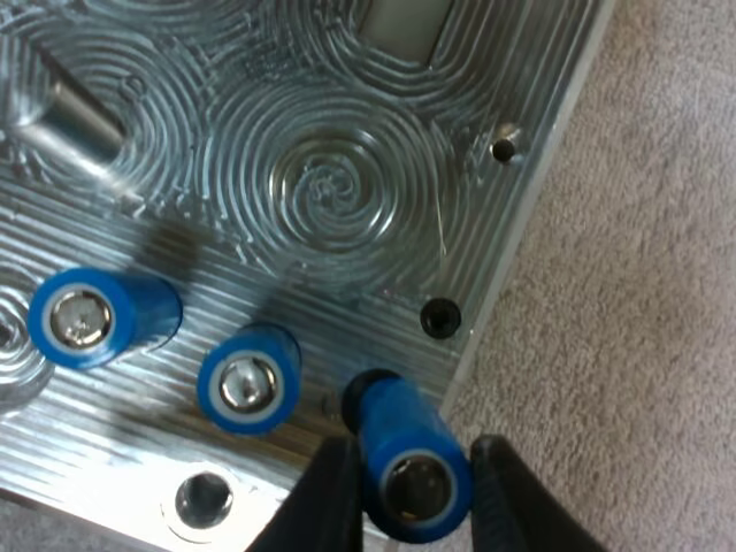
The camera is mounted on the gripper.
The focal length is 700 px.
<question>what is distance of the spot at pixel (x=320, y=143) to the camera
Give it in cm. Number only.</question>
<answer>17.3</answer>
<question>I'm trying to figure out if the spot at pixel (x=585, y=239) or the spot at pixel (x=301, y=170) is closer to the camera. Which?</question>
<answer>spot at pixel (x=301, y=170)</answer>
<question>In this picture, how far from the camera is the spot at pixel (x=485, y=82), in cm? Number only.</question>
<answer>17.7</answer>
